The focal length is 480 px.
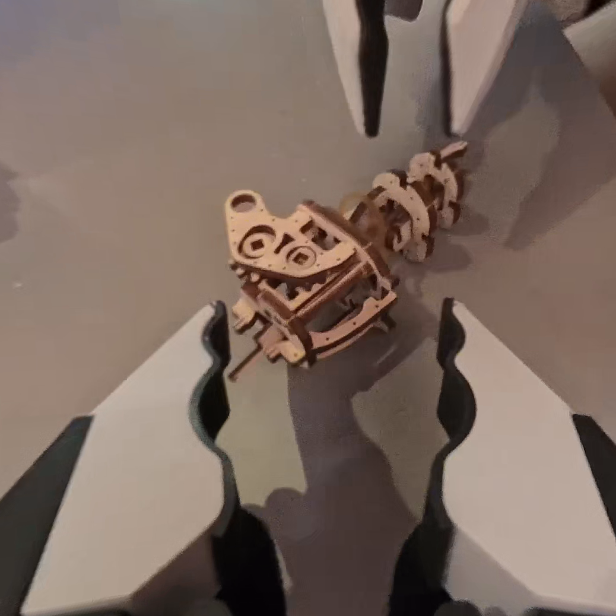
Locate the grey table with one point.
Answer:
(79,279)

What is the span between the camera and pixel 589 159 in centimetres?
18.8

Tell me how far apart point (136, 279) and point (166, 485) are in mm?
152

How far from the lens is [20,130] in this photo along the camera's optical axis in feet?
0.90

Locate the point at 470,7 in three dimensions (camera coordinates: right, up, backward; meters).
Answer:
(0.042, 0.074, -0.126)

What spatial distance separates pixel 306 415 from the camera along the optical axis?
169 millimetres

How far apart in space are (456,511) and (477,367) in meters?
0.04

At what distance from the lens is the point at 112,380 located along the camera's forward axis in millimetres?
194

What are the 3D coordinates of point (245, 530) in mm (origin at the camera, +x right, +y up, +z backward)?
(-21, -77, -156)

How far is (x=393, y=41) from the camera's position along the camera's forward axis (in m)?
0.24

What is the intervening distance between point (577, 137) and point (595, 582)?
0.18 metres

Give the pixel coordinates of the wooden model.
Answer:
(313,273)

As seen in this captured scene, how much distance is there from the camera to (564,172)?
188 mm

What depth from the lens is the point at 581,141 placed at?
0.19m

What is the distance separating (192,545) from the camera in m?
0.07

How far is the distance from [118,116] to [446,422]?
235mm
